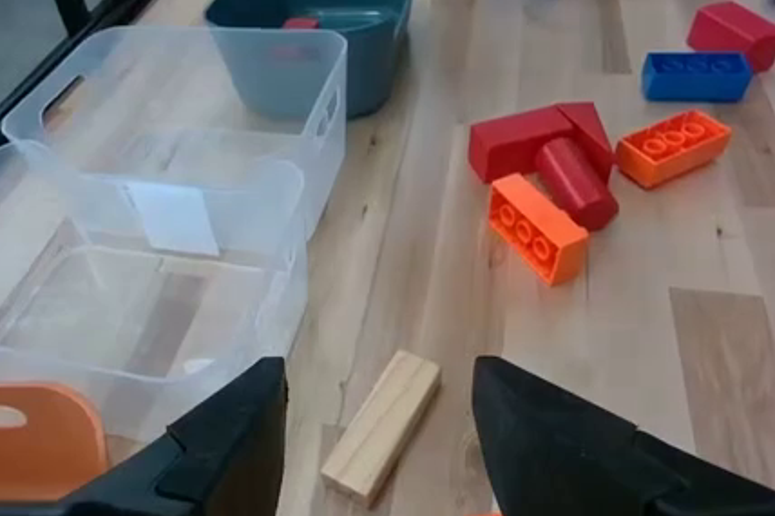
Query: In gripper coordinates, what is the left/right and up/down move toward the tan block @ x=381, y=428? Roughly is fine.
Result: It's 2 cm to the right and 10 cm down.
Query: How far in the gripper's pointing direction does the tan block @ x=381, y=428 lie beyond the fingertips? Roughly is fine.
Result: Looks like 14 cm.
